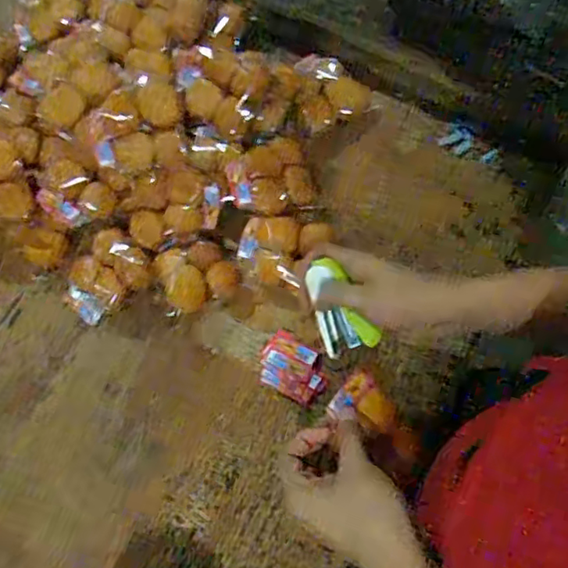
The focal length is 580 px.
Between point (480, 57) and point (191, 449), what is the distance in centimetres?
58.4

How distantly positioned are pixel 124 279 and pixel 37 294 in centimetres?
10.6

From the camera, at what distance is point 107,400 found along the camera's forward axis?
2.179ft

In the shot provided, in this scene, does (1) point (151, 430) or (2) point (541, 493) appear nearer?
(2) point (541, 493)

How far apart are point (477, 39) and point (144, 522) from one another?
680 millimetres

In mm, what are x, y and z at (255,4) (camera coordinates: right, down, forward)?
(-39, -380, 781)

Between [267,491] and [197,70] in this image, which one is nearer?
[267,491]

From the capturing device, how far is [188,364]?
67.2cm

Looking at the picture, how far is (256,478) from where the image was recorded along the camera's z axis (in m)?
0.636

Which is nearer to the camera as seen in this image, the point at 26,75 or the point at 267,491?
the point at 267,491

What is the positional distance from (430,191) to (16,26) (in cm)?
63.0

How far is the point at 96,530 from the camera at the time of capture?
0.623m

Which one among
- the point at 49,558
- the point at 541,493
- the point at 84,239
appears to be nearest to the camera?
the point at 541,493

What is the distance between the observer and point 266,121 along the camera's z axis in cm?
72.2

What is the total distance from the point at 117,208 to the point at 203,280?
133 millimetres

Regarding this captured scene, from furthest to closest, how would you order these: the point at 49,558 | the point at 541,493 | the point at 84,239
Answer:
the point at 84,239 → the point at 49,558 → the point at 541,493

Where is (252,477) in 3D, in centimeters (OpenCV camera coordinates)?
(-3.4, 21.0, 63.7)

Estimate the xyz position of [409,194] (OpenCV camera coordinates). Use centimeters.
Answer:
(15.8, -11.3, 73.5)

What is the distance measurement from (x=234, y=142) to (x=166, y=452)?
0.381m

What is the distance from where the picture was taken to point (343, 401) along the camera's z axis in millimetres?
502

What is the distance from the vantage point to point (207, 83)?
70.5 centimetres

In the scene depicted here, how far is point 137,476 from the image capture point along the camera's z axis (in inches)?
25.11

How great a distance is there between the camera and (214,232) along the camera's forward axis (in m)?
0.687
